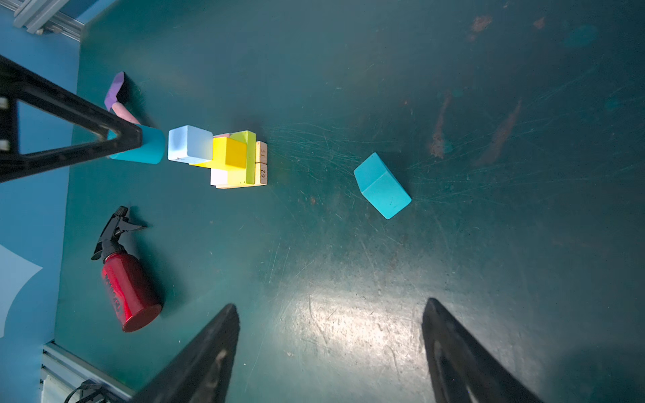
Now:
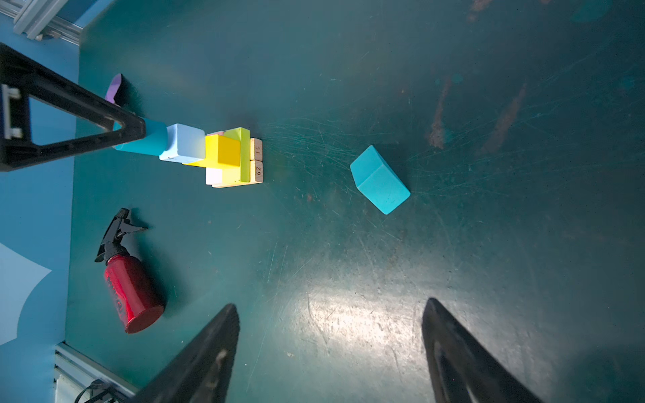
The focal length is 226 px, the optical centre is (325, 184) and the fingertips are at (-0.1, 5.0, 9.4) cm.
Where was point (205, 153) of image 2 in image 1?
[212, 154]
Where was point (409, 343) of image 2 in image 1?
[407, 343]
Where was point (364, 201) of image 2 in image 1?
[367, 205]
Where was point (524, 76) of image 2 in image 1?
[519, 94]
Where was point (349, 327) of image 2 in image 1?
[350, 328]
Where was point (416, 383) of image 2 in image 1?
[413, 381]
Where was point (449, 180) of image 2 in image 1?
[449, 188]
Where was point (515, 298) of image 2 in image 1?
[508, 301]
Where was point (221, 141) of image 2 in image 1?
[228, 143]
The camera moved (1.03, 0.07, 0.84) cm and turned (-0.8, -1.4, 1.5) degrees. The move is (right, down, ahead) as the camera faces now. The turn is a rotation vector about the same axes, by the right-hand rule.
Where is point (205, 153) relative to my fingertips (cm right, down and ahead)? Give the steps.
Same point in image 1: (212, 154)
Lens distortion: small
Corrected for the turn = (212, 154) rotated by (0.8, 1.4, -1.5) degrees = (218, 154)
Disparity in x = 218 − 205 = 13 px
Pixels from centre = 218 − 325 = -107 px
Depth = (focal length × move right − pixels from centre × move ahead) / disparity = (226 × 1.03 − (-107) × 0.84) / 13 = (232.78 − (-89.88)) / 13 = 322.66 / 13 = 24.8 cm
Right of the camera ≈ -13.2 cm
Down from the camera ≈ -3.2 cm
Offset = (right, down, depth) − fingertips = (-13.2, -3.2, 24.8) − (-0.1, 5.0, 9.4) = (-13.1, -8.2, 15.4) cm
If I closed now, would that point be between the fingertips? no
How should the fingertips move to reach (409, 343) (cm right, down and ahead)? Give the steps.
Same point in image 1: (407, 343)
Lens distortion: small
Corrected for the turn = (407, 343) rotated by (0.8, 1.4, -1.5) degrees = (417, 338)
Disparity in x = 417 − 409 = 8 px, too small to triangulate
Estimated depth ≈ 19.6 cm
Right of the camera ≈ 7.3 cm
Down from the camera ≈ 12.9 cm
Offset = (right, down, depth) − fingertips = (7.3, 12.9, 19.6) − (-0.1, 5.0, 9.4) = (7.4, 7.9, 10.2) cm
If I closed now, would that point be between the fingertips? no
